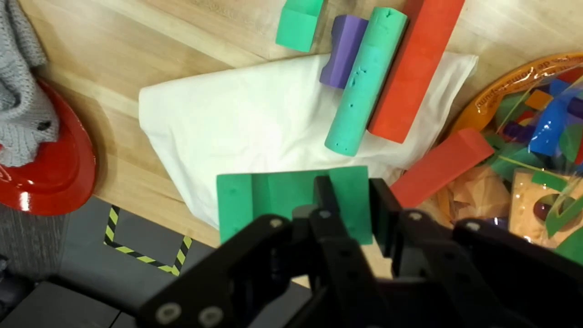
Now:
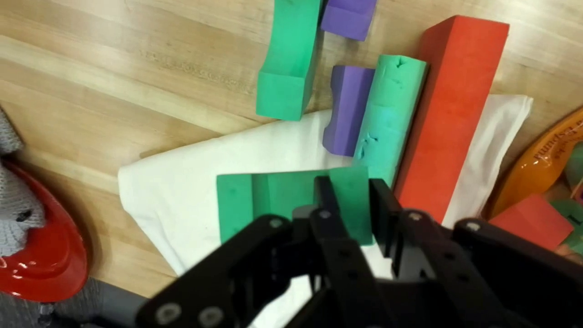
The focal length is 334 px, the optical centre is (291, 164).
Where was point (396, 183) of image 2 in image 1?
[376, 108]
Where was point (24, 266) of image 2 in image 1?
[30, 179]
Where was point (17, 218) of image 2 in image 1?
[38, 127]
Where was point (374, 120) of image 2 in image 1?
[365, 56]
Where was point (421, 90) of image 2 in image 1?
[401, 37]
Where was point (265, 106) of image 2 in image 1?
[284, 37]
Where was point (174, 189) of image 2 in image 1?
[189, 110]
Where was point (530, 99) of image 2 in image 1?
[476, 57]
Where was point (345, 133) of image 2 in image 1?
[340, 69]
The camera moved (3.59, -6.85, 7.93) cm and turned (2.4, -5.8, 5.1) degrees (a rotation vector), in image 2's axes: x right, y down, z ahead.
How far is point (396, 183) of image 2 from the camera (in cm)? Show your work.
Match in image 1: (376, 108)
Lens distortion: small
Without the rotation = (376, 108) rotated by (-2.4, 5.8, -5.1) degrees = (407, 112)
Shift in y = 112 - 183 = -71 px
Pixels from centre = 112 - 164 = -52 px
Depth = (focal length * move down - pixels from centre * move ahead) / shift = (334 * (-6.85) - (-52) * 7.93) / (-71) = (-2287.9 - (-412.36)) / (-71) = -1875.54 / (-71) = 26.4 cm
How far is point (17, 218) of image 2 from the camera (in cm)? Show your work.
Match in image 1: (38, 127)
Lens distortion: small
Without the rotation = (38, 127) rotated by (-2.4, 5.8, -5.1) degrees = (87, 163)
Shift in x = 87 - 17 = 70 px
Pixels from centre = 87 - 291 = -204 px
Depth = (focal length * move right - pixels from centre * move ahead) / shift = (334 * 3.59 - (-204) * 7.93) / 70 = (1199.06 - (-1617.72)) / 70 = 2816.78 / 70 = 40.2 cm
